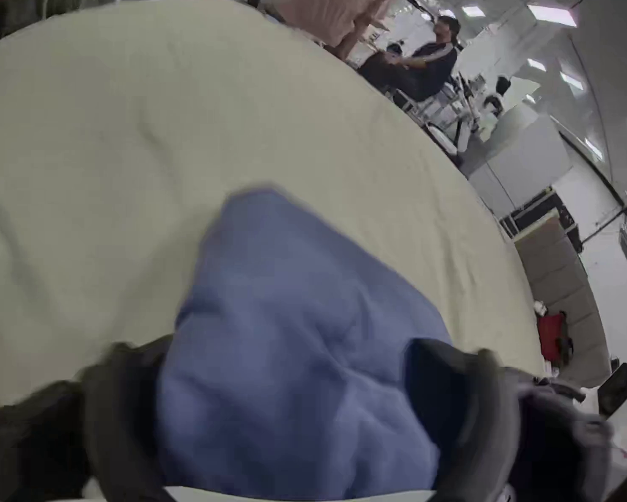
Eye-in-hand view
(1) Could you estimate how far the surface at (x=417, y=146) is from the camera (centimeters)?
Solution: 58.7 centimeters.
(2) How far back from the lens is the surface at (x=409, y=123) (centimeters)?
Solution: 70.6 centimeters.
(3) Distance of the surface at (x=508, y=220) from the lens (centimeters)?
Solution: 316.7 centimeters.
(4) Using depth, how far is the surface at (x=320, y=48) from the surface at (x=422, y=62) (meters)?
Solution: 1.359 meters.
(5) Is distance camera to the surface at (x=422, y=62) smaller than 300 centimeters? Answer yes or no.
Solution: Yes.
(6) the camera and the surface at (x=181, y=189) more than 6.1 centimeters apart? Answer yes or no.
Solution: Yes.
